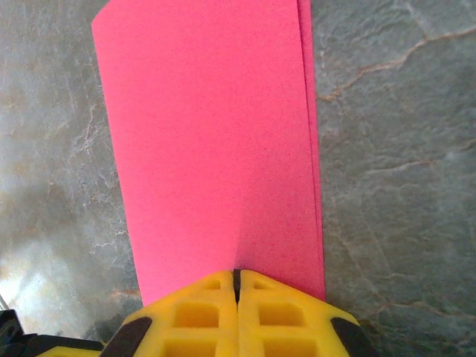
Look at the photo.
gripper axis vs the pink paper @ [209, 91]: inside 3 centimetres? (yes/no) No.
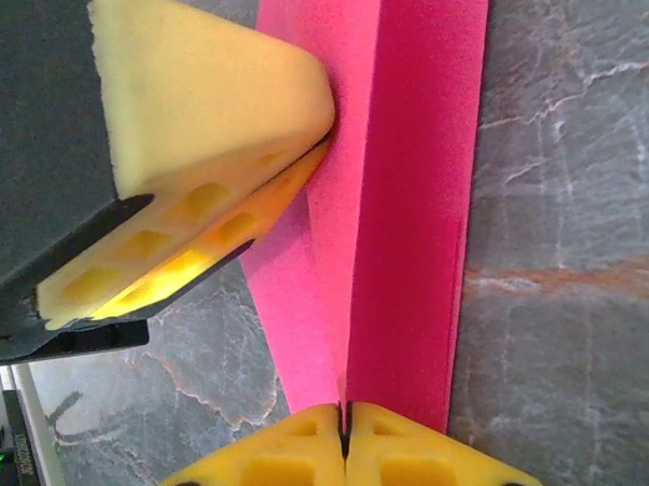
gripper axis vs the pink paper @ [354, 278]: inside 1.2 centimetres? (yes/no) No.
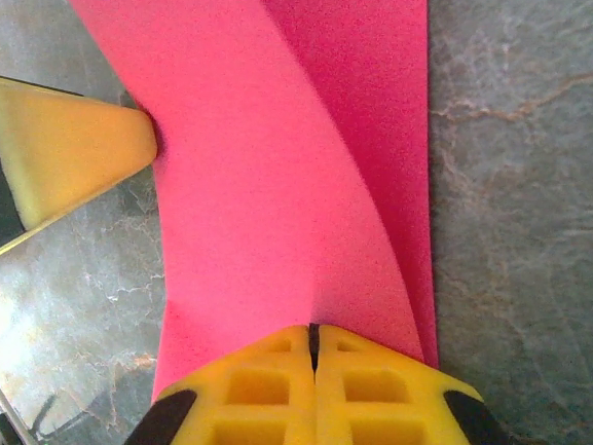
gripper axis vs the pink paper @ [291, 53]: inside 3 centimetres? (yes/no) No.
